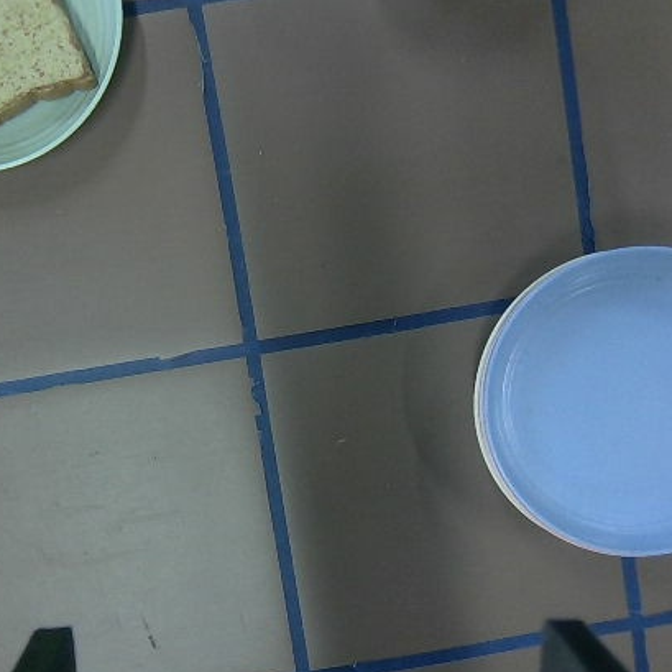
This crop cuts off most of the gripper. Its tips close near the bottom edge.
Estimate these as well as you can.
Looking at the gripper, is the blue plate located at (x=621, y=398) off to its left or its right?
right
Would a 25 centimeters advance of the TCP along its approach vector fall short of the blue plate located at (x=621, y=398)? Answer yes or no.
Yes.
